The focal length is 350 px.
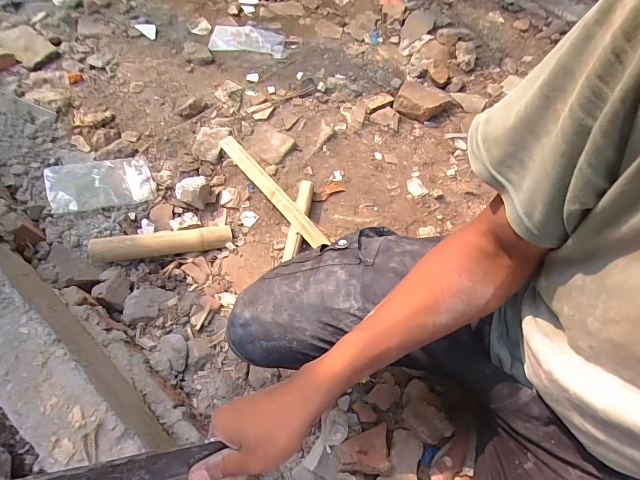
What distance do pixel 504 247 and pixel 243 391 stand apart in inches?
20.50

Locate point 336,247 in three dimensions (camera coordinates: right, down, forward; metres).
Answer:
(0.023, 0.010, 0.496)

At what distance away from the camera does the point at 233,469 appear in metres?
0.314

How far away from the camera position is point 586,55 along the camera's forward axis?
220 millimetres

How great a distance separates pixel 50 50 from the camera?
3.573ft

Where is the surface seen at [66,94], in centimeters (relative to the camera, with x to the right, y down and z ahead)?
(-72.6, -41.7, 101.0)

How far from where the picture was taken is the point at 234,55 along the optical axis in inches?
44.61

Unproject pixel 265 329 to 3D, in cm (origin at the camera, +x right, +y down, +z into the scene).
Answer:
(-7.1, 11.6, 45.4)

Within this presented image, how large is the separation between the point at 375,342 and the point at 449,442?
441 millimetres

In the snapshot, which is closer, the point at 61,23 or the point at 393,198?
the point at 393,198

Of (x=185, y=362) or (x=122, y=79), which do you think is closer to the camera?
(x=185, y=362)

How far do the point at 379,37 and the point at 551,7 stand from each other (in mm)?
670

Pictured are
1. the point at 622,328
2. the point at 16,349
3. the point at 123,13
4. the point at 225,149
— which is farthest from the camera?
the point at 123,13

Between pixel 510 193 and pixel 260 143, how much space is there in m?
0.757

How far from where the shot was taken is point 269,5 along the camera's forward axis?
1330 mm

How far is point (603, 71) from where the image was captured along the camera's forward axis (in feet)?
0.667

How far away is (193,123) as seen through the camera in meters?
0.994

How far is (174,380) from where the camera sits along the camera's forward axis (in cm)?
61.8

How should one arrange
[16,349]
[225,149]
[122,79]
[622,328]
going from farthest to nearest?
1. [122,79]
2. [225,149]
3. [16,349]
4. [622,328]

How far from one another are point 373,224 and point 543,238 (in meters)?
0.547

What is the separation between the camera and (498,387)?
39.4 centimetres

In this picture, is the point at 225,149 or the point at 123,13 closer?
the point at 225,149

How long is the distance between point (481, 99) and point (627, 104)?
40.70 inches
